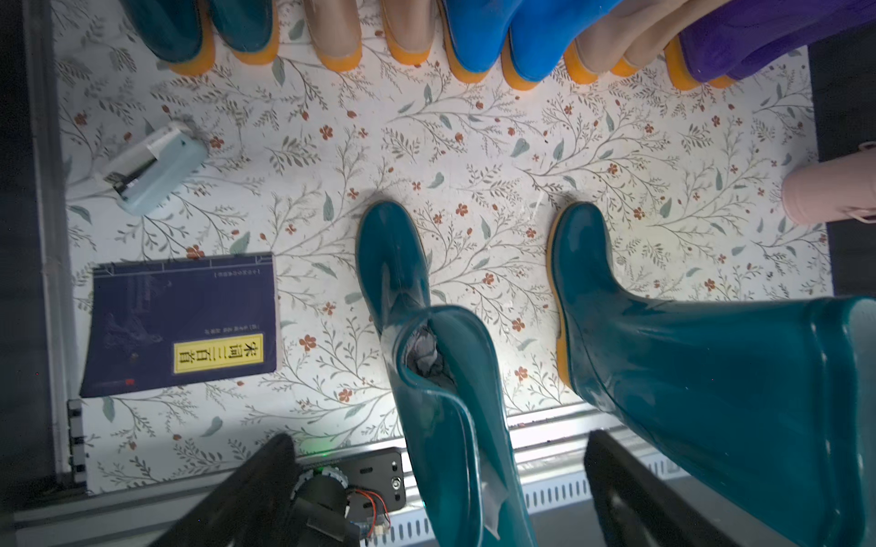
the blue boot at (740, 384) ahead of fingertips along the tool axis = 9.9 cm
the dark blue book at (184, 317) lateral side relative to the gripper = left
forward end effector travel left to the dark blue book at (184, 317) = 22.2 cm
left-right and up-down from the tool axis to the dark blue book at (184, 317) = 28.3 cm to the left and 10.9 cm down
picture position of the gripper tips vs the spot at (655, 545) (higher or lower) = higher
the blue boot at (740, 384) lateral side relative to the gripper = right
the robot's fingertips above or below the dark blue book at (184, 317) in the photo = below
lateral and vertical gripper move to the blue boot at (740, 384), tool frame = 21.7 cm to the right and 7.8 cm down
